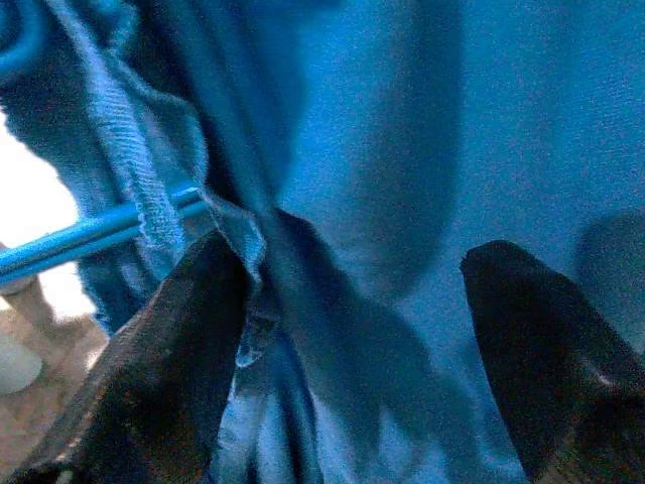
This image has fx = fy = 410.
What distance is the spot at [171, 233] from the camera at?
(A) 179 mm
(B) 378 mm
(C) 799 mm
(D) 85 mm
(D) 85 mm
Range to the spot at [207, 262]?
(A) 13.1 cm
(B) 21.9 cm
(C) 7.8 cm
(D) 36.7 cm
(C) 7.8 cm
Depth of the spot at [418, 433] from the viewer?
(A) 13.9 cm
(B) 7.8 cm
(A) 13.9 cm
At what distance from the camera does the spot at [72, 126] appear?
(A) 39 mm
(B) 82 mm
(B) 82 mm
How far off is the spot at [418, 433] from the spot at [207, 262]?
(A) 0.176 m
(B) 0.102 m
(B) 0.102 m
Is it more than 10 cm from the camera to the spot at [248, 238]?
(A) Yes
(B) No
(B) No
